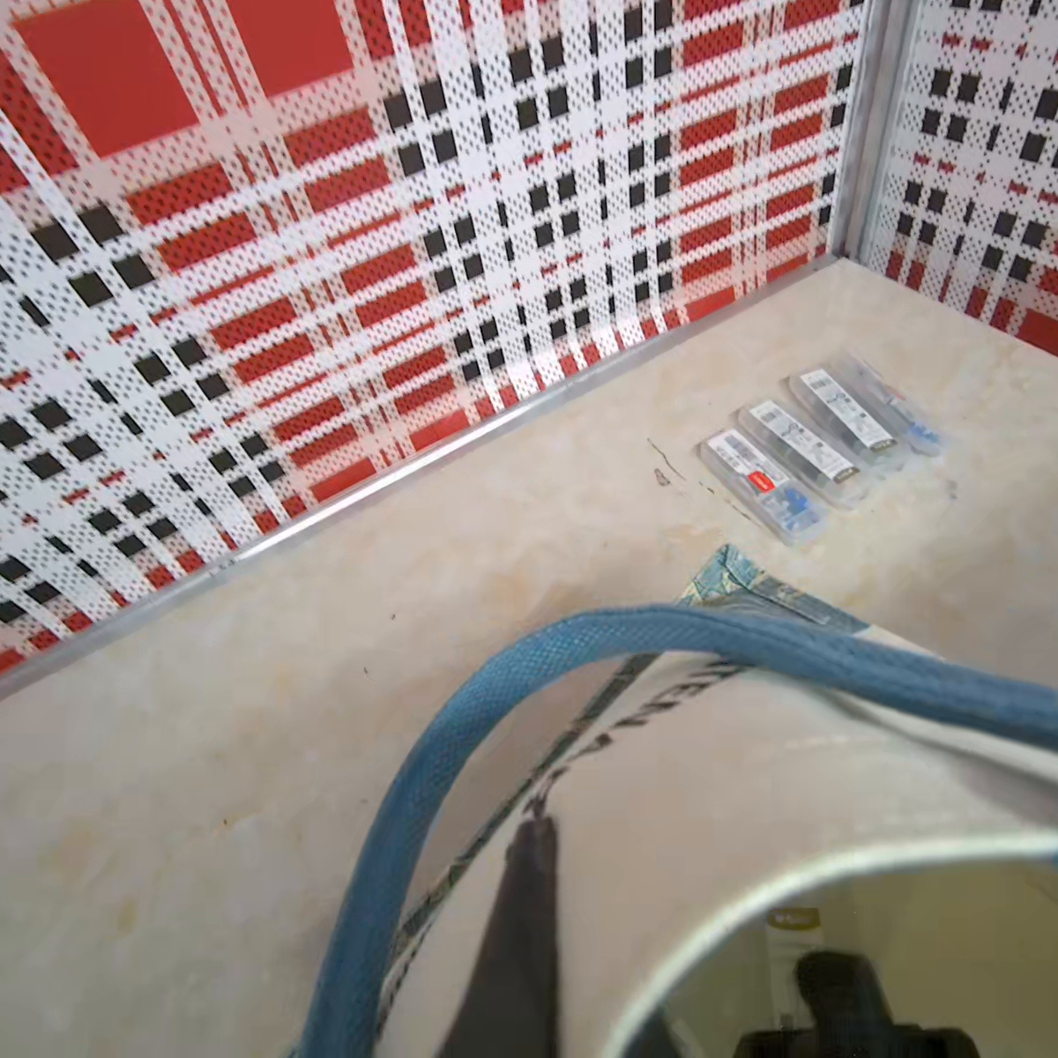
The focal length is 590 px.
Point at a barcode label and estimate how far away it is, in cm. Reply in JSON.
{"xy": [793, 435], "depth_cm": 53.5}
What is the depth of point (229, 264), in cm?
47.6
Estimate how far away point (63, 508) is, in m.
0.522
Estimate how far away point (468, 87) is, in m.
0.485
